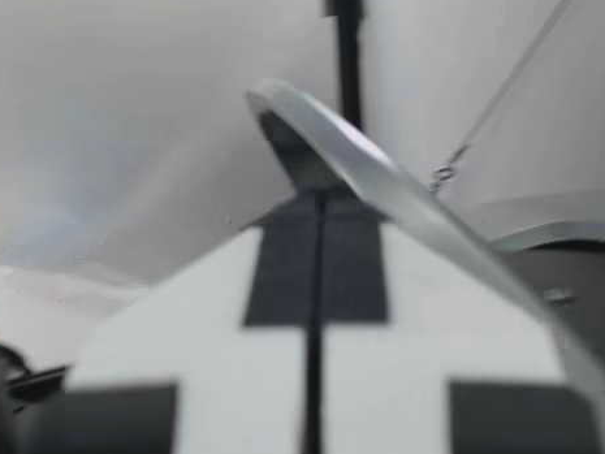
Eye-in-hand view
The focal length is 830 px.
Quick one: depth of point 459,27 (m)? Its depth is about 0.668 metres.
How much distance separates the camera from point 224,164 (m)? About 0.922 metres from the camera.
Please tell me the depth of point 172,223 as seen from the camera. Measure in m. I'd estimate 0.956 metres.
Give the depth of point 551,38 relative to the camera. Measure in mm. Close to 577 millimetres.
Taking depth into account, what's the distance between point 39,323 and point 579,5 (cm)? They're about 64.4 centimetres apart.
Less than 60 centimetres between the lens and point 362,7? no
